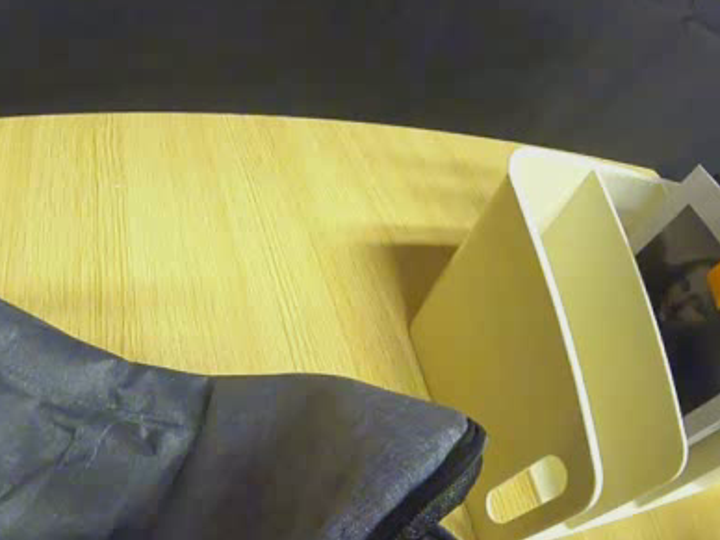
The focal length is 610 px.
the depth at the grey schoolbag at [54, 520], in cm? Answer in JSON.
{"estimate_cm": 27.0}
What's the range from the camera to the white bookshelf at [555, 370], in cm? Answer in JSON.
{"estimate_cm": 31.8}
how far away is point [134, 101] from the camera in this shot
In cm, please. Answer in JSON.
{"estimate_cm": 57.8}
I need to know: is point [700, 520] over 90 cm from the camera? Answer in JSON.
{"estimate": false}
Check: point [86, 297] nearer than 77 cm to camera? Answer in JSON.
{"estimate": true}
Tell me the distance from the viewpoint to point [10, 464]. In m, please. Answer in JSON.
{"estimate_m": 0.283}
